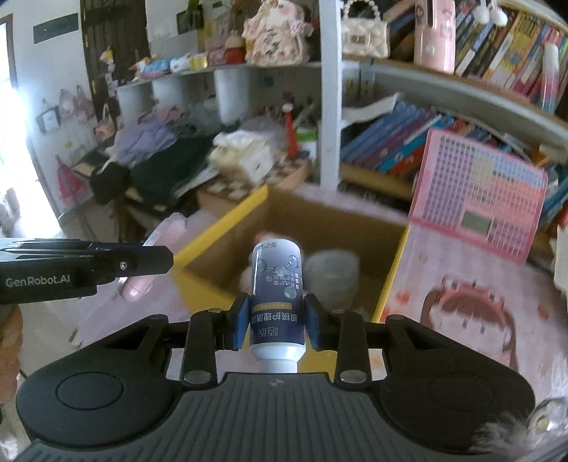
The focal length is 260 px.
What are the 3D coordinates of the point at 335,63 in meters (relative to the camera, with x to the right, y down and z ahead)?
(0.126, -0.361, 0.458)

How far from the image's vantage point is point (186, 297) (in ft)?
1.068

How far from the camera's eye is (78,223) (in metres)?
1.979

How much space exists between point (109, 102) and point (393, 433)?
2.379 m

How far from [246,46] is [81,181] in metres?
2.217

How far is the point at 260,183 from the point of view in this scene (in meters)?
0.586

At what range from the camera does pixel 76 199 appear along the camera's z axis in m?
2.000

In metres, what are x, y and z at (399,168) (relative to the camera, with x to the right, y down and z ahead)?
(0.308, -0.168, 0.590)

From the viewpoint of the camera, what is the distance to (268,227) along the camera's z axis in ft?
1.569

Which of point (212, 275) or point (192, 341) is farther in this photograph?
point (212, 275)

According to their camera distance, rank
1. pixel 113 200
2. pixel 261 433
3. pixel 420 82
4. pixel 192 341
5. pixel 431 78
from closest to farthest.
pixel 261 433 → pixel 192 341 → pixel 431 78 → pixel 420 82 → pixel 113 200

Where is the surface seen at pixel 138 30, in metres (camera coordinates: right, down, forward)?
(-0.813, -1.230, 1.054)

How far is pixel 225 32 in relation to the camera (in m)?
0.745

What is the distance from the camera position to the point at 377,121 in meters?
0.566

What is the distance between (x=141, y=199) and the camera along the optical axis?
25.18 inches

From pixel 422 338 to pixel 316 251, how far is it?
0.377 m

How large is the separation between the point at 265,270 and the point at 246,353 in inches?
9.00

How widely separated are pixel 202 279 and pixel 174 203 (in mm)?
290

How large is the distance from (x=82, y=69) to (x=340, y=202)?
253.2 centimetres

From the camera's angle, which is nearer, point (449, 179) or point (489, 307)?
point (489, 307)

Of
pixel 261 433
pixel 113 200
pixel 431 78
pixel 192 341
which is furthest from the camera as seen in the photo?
pixel 113 200

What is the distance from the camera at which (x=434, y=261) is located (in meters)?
0.436

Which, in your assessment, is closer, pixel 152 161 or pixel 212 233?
pixel 212 233
